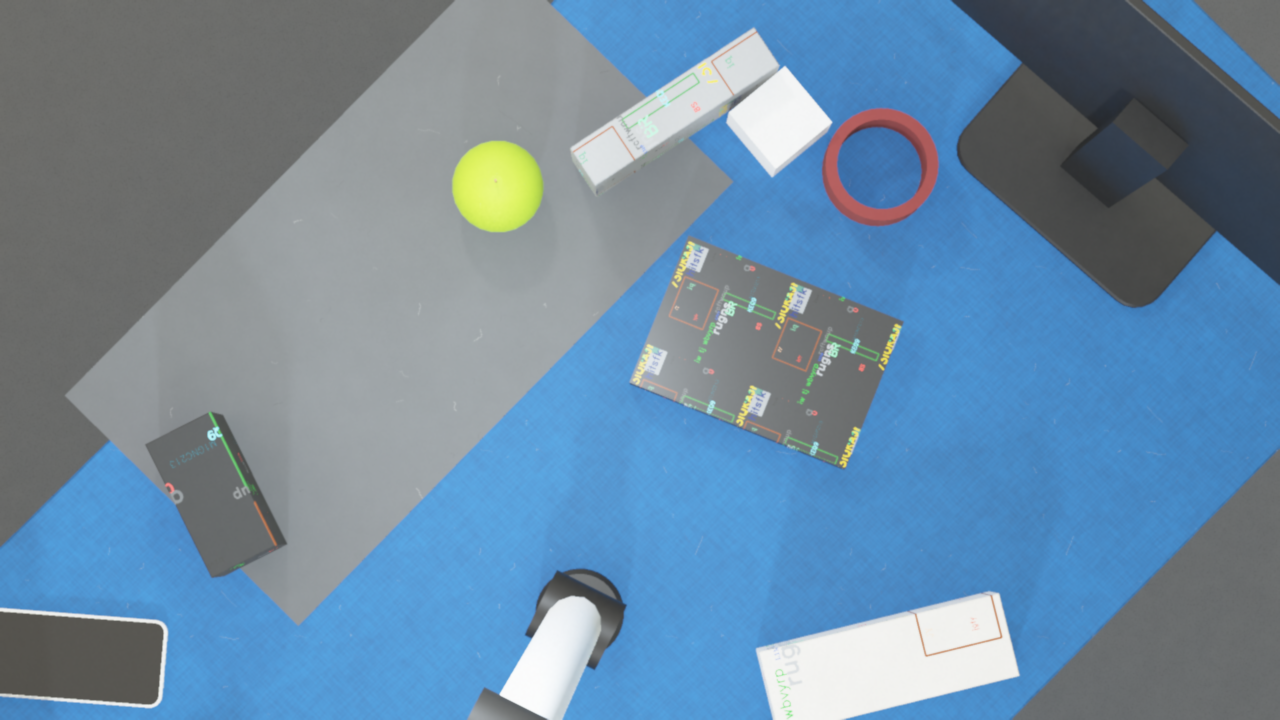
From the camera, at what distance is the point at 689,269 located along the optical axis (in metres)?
2.42

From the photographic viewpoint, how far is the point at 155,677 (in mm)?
2427

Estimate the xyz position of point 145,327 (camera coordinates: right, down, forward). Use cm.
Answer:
(-42.3, -2.8, 245.0)

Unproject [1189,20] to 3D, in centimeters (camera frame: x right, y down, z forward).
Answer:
(47.3, -29.2, 246.9)

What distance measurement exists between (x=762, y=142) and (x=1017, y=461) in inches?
13.79

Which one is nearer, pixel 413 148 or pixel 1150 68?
pixel 1150 68

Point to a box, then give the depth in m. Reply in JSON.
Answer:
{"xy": [674, 112], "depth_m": 2.373}

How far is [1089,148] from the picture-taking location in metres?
2.31

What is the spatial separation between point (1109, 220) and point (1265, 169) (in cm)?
37.0

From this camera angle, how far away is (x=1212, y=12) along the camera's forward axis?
11.025 feet

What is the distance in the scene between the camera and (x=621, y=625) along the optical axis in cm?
240.7

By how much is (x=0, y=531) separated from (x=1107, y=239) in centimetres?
146.9

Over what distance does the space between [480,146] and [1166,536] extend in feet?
2.20

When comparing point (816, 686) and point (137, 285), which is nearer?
point (816, 686)

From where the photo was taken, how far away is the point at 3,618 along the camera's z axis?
2.43m

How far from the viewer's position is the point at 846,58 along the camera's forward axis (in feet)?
8.09

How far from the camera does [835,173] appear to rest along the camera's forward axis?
2.41 m
